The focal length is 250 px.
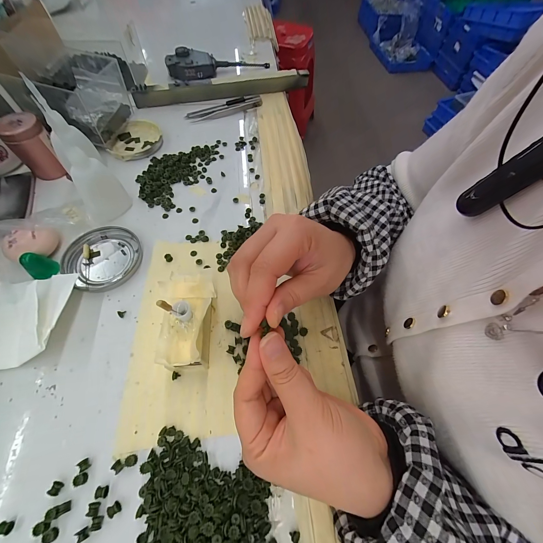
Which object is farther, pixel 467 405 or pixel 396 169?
pixel 396 169

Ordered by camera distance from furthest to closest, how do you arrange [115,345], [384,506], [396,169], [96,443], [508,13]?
1. [508,13]
2. [396,169]
3. [115,345]
4. [96,443]
5. [384,506]

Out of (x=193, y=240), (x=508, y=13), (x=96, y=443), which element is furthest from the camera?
(x=508, y=13)

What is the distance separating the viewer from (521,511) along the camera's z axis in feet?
0.475

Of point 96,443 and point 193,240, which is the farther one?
point 193,240

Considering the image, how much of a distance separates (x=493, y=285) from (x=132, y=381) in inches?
11.37

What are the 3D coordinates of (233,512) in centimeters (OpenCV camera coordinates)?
(-2.6, 16.7, 17.6)

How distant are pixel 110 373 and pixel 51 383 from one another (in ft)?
0.158

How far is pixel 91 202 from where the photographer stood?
10.94 inches

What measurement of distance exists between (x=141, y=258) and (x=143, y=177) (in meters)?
0.125

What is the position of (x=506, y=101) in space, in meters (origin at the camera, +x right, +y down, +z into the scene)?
(0.173, -0.125, 0.187)

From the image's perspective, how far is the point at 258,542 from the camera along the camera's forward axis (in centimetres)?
16.9

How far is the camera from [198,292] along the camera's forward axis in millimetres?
229

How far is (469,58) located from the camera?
1689mm

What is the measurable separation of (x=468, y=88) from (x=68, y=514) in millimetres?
2382

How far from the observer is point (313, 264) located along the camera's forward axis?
188 millimetres

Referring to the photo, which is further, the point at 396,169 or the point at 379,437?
the point at 396,169

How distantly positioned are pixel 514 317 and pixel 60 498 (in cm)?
33.2

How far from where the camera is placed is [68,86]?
37.5 centimetres

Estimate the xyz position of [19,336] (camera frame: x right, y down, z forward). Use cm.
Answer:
(-22.7, 5.8, 22.9)

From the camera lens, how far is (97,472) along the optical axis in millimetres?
191

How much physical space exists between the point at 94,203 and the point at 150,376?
0.197 m

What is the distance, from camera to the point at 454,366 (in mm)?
180
